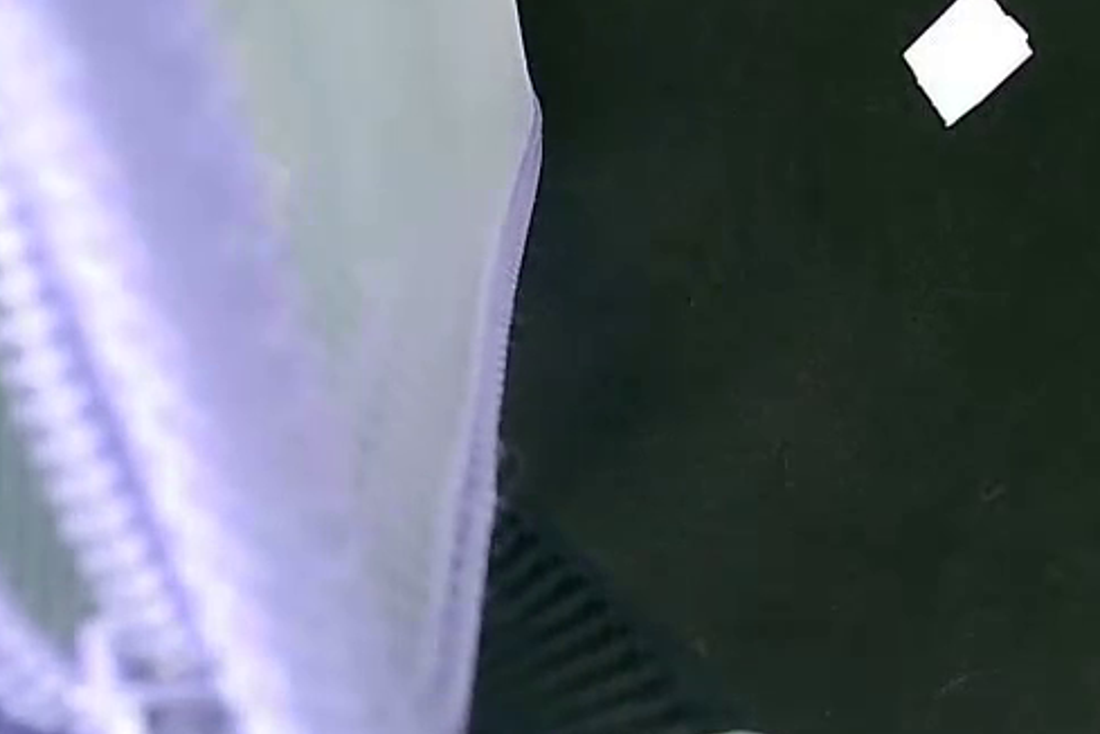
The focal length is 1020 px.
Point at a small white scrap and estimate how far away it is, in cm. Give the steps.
Location: (968, 50)
Opposite edges: (933, 20), (997, 89)
Apparent size = sqrt((997 - 933)**2 + (89 - 20)**2) = 94 px
Actual size ~ 2.3 cm
Distance from the camera = focal length * actual size / apparent size = 1020 * 2.3 / 94 = 25.0 cm
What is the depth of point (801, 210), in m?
0.24
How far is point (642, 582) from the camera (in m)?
0.27
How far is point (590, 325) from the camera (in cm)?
25.2
